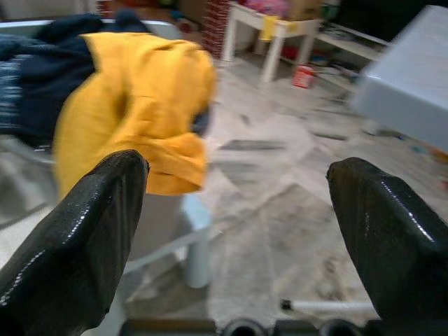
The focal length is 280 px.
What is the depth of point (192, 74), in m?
0.392
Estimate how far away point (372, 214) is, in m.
0.073
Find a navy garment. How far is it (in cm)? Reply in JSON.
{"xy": [50, 75], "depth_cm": 32.9}
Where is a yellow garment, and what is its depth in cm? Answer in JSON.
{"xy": [145, 94], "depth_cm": 33.4}
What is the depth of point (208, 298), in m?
0.855
